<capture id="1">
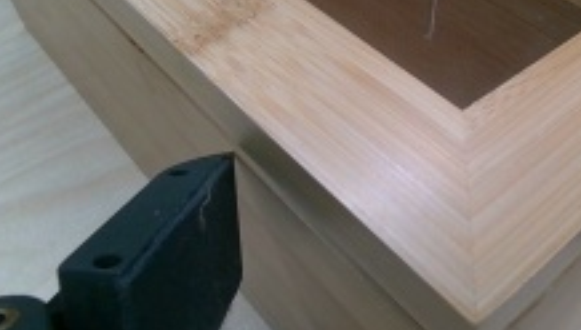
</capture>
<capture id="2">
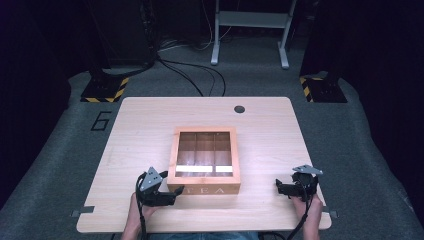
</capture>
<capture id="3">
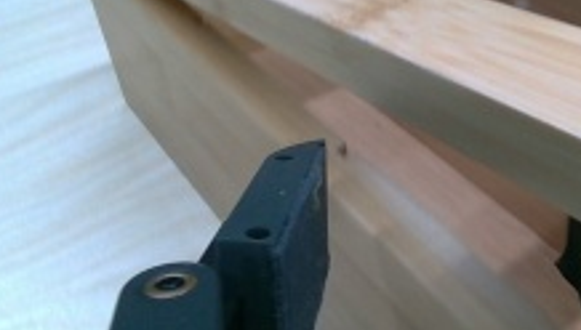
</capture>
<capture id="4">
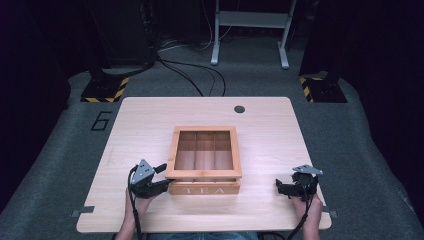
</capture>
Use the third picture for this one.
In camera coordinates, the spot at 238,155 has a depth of 171 mm.
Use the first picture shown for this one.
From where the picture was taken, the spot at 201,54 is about 86 mm away.
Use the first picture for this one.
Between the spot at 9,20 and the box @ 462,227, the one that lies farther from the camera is the spot at 9,20.
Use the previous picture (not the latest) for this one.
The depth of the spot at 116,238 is 217 mm.
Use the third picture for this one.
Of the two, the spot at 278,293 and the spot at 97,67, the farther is the spot at 97,67.
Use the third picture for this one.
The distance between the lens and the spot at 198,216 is 220 mm.
